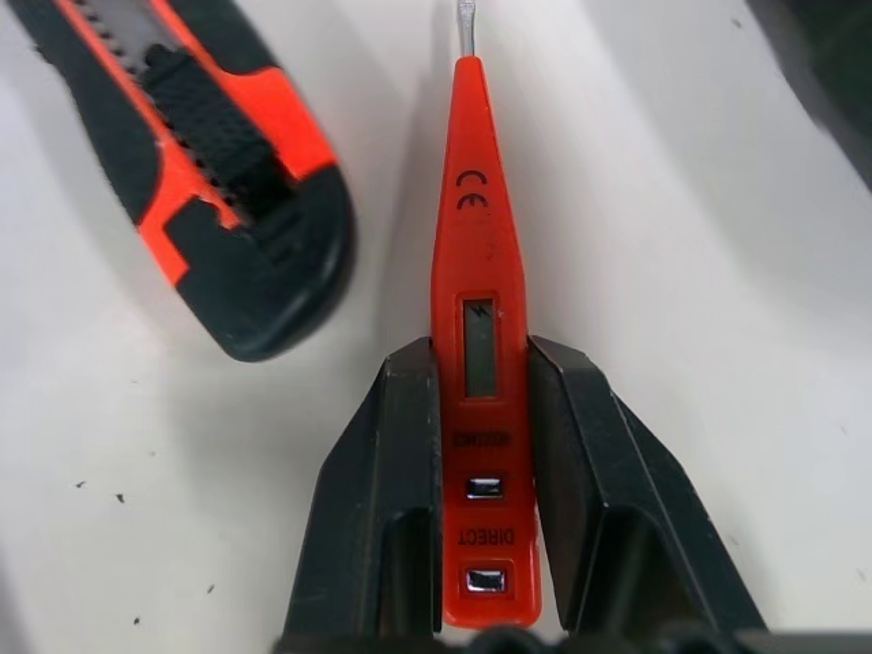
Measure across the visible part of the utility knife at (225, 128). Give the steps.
Real span ≈ 3.9 cm
Opposite edges: (115, 193), (294, 89)
Span in pixels = √((294 − 115)² + (193 − 89)²) = 207 px
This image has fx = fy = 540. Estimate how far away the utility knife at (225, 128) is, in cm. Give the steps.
Distance = focal length × real span ÷ span in pixels = 540 × 3.9 ÷ 207 = 10.2 cm
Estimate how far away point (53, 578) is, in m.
0.097
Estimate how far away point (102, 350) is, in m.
0.103
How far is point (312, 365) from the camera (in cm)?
10.2
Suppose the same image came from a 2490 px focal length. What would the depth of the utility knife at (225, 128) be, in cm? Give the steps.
Distance = focal length × real span ÷ span in pixels = 2490 × 3.9 ÷ 207 = 46.9 cm
